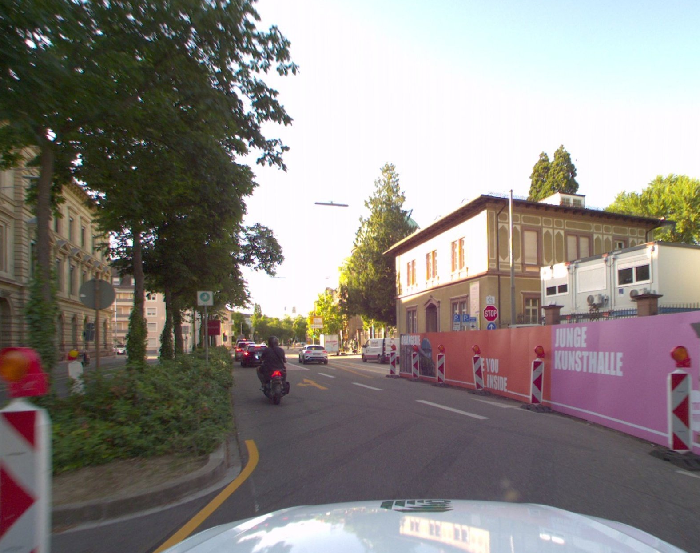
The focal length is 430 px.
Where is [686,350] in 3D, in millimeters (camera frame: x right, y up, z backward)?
(4625, -967, -5276)

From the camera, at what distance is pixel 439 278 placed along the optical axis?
109 feet

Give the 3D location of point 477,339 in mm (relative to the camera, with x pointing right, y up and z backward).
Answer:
(4192, -2006, -13563)

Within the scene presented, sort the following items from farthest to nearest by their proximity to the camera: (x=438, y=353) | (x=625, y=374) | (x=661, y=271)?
1. (x=661, y=271)
2. (x=438, y=353)
3. (x=625, y=374)

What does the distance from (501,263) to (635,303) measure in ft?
32.1

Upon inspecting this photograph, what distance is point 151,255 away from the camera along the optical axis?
16.7 meters

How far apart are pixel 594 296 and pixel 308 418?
16.8 meters

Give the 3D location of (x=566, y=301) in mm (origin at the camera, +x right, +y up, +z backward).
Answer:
(11581, -1243, -21618)

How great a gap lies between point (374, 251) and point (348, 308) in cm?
628

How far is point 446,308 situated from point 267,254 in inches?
563

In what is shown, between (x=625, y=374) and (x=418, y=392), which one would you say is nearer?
(x=625, y=374)

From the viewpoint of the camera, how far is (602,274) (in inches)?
766

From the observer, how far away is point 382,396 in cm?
1169

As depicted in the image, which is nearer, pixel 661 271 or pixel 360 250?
pixel 661 271

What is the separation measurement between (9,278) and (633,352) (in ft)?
115

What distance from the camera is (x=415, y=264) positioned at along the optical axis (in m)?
37.6

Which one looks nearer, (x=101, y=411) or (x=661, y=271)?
(x=101, y=411)

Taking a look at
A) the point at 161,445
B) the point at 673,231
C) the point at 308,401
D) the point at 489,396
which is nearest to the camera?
the point at 161,445

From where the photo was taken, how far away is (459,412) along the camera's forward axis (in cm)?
878

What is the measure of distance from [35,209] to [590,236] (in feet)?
101

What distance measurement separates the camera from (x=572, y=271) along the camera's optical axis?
21327mm

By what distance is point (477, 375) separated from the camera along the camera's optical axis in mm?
12889

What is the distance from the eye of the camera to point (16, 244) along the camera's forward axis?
32684mm
